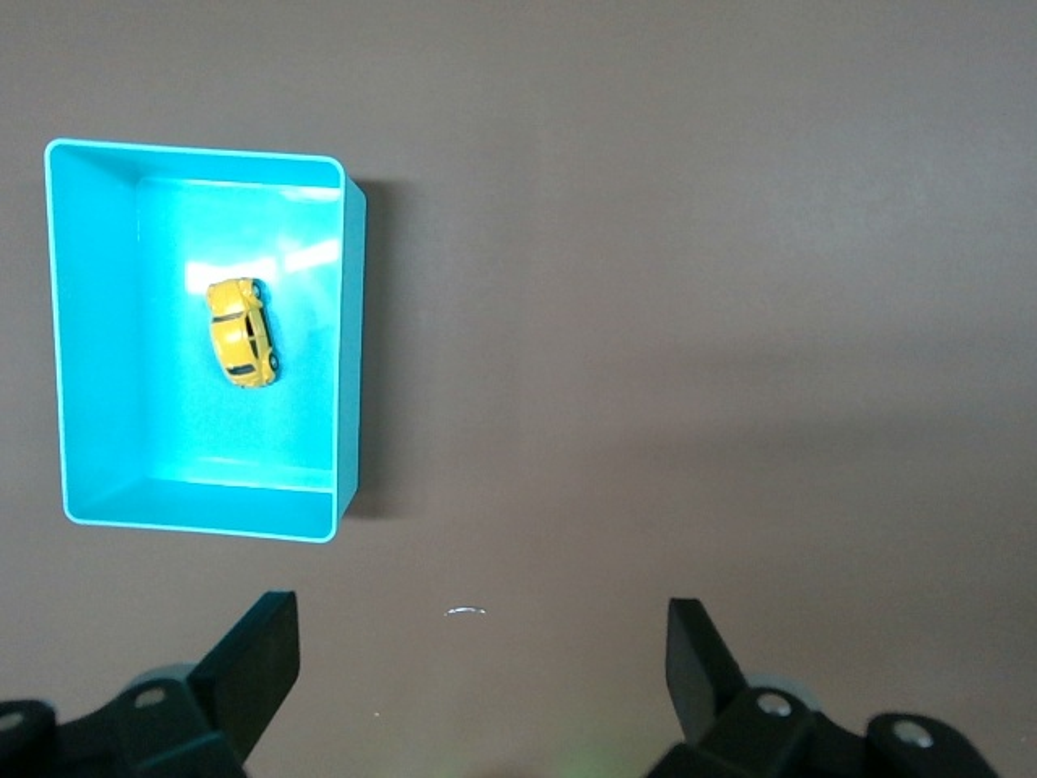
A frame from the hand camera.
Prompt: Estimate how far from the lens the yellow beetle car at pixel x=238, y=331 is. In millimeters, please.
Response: 578 mm

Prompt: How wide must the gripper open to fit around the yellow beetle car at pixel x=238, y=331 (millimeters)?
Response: 50 mm

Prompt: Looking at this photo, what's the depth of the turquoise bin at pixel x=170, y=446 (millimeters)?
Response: 636 mm

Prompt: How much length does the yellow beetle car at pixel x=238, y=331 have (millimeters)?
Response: 101 mm

